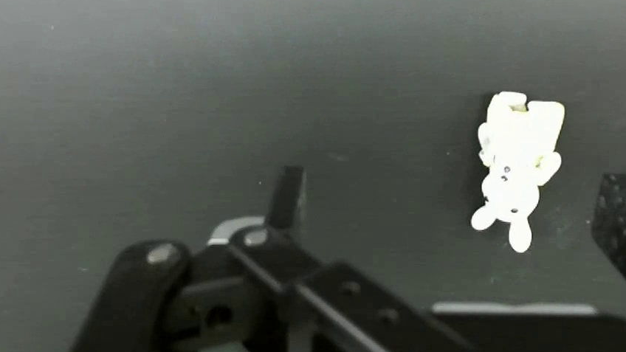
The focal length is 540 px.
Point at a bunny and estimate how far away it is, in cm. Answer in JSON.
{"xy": [517, 133], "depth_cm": 30.7}
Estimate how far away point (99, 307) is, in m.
0.093
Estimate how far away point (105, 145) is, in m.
0.335
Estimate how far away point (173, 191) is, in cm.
34.9
